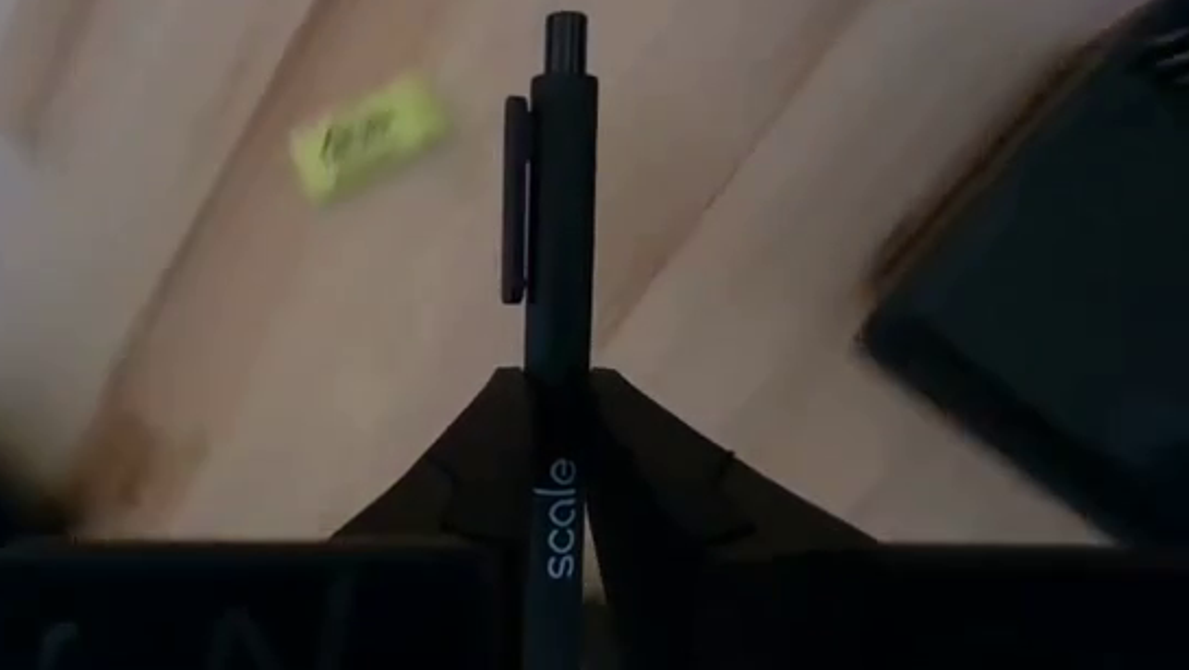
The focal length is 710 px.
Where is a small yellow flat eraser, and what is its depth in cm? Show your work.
Location: (371, 134)
Endpoints: (295, 173), (442, 100)
Apparent size = √((442 - 295)² + (173 - 100)²) = 164 px
Actual size ≈ 5.4 cm
Depth = focal length × actual size / apparent size = 710 × 5.4 / 164 = 23.4 cm
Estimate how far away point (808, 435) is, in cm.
22.6
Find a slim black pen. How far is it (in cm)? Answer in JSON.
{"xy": [557, 300], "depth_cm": 9.7}
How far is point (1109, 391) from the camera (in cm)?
20.7
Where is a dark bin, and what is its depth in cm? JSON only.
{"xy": [1072, 310], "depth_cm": 20.4}
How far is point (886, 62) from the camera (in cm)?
20.0
